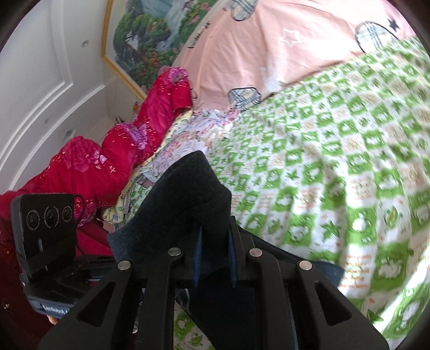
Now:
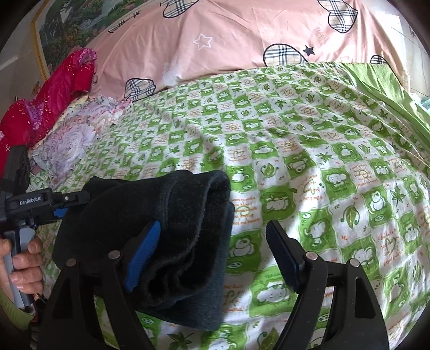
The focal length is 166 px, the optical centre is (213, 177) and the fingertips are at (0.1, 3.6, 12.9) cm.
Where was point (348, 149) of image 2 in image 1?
out of view
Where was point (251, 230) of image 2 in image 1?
[354, 297]
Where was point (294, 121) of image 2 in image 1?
[415, 132]
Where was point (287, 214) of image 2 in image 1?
[394, 285]
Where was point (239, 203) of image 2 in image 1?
[354, 261]
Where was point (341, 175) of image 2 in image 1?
out of view
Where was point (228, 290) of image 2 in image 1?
out of view
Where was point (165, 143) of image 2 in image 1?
[282, 165]
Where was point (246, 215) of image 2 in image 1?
[356, 278]
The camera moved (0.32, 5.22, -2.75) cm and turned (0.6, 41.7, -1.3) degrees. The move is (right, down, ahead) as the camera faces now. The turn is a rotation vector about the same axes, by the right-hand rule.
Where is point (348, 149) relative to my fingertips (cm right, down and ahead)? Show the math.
Match in image 1: out of view, so can't triangulate
Depth by eye ≈ 17.5 cm
Right of the camera ≈ 19.5 cm
Down from the camera ≈ -4.0 cm
From the fingertips = (right, down, depth) − fingertips = (19.5, -4.0, 17.5) − (0.1, 3.6, 12.9) = (19.4, -7.6, 4.6) cm
Between the fingers? no
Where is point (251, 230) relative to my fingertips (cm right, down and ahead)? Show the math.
Match in image 1: (354, 297)
Lens distortion: too large to triangulate
Depth by eye ≈ 15.8 cm
Right of the camera ≈ 3.9 cm
Down from the camera ≈ 5.3 cm
From the fingertips = (right, down, depth) − fingertips = (3.9, 5.3, 15.8) − (0.1, 3.6, 12.9) = (3.8, 1.7, 2.9) cm
Between the fingers? no
